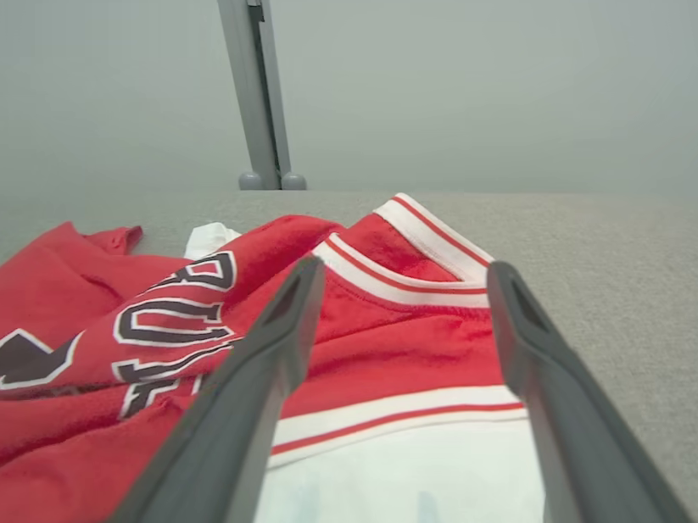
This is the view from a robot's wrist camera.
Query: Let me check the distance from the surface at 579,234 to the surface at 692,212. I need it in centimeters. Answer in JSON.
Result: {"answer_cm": 14.9}
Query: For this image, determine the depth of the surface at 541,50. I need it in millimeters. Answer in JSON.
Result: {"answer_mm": 544}
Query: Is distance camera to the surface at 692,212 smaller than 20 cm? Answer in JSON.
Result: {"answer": false}
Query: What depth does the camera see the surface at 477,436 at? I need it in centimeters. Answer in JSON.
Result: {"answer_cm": 19.1}
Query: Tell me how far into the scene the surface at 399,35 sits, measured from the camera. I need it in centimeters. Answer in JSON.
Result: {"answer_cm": 56.1}
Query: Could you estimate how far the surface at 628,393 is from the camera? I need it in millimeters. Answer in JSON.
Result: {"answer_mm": 206}
